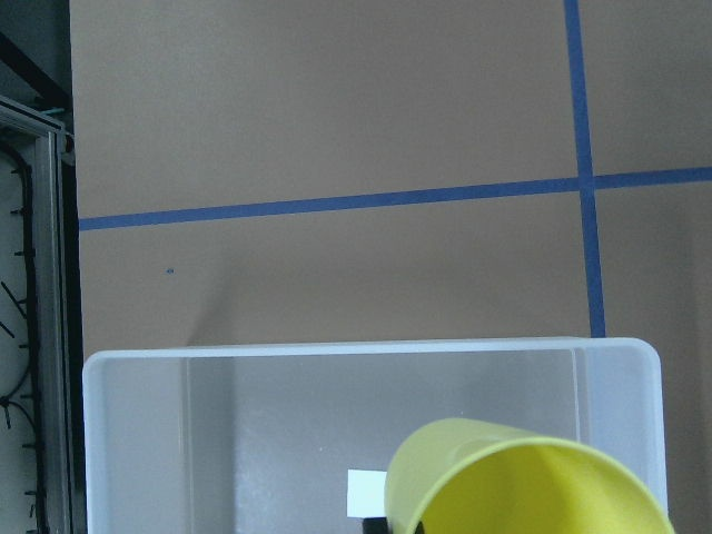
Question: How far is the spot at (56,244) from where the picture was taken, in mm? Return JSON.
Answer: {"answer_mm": 1212}

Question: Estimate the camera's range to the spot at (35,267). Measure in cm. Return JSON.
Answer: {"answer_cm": 121.0}

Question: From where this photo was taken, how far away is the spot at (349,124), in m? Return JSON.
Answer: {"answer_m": 0.393}

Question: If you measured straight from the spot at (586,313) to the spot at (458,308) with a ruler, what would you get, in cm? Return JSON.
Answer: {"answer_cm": 8.9}

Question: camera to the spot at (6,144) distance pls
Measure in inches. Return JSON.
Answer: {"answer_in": 48.2}

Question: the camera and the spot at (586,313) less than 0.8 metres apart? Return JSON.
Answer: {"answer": true}

